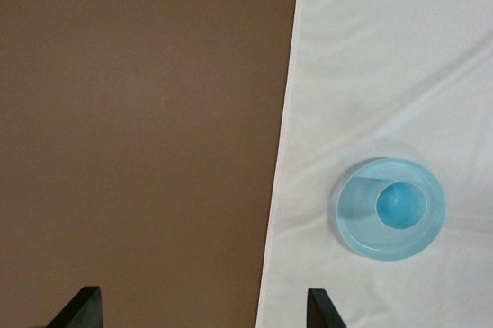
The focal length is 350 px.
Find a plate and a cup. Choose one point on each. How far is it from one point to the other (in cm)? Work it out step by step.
Plate: pixel (357, 229), depth ~ 61.8 cm
Cup: pixel (401, 205), depth ~ 59.7 cm
Difference across the image ~ 8.2 cm
Depth difference = 61.8 - 59.7 = 2.1 cm
Distance = sqrt(difference across the image**2 + depth difference**2) = sqrt(8.2**2 + 2.1**2) = 8.5 cm
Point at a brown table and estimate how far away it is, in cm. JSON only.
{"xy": [97, 119], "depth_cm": 63.1}
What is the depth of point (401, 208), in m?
0.596
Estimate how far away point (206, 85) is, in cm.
60.6
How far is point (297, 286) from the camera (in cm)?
65.1
